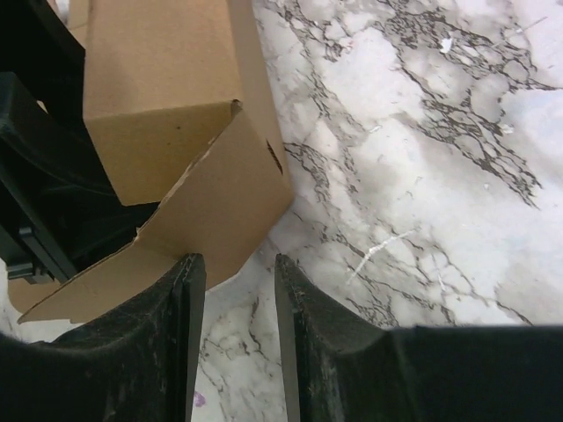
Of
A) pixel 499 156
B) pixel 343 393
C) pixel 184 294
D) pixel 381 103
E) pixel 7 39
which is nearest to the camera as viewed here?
pixel 343 393

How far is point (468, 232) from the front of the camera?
0.586ft

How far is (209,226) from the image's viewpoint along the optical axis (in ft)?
0.47

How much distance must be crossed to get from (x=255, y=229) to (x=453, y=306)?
93 mm

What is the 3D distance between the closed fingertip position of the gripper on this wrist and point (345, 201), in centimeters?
7.3

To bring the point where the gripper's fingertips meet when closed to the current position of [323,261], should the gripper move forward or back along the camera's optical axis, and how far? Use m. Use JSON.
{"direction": "forward", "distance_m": 0.043}

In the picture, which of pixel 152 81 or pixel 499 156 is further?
pixel 499 156

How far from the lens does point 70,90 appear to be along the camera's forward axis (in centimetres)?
15.5

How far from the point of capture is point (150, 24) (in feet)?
0.43

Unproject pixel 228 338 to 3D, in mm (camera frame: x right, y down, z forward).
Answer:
(-27, 65, 193)

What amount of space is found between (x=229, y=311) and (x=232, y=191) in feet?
0.27

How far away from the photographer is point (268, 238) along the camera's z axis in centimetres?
20.1

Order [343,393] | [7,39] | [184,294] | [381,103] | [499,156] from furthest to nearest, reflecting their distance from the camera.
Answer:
[381,103] > [499,156] > [7,39] > [184,294] > [343,393]

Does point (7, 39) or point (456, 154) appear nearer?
point (7, 39)

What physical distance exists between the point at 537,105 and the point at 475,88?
0.090 feet

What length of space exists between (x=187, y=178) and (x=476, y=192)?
134 millimetres

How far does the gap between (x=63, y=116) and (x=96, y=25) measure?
52mm

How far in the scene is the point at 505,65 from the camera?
0.637ft

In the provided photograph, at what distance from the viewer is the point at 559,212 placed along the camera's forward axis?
0.17 metres

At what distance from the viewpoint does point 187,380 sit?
0.11 metres

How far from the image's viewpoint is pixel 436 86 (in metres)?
0.20

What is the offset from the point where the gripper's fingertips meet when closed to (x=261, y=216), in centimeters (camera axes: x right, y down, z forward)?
(0.8, -1.7, 1.9)

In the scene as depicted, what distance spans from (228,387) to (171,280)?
10.4 cm

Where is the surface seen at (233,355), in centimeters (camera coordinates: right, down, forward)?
(-2.4, 7.3, 19.0)

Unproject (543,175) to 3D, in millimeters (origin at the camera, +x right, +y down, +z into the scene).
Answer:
(116, -16, 177)

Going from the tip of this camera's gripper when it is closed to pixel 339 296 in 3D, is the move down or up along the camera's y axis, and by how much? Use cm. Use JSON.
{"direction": "down", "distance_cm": 2.1}
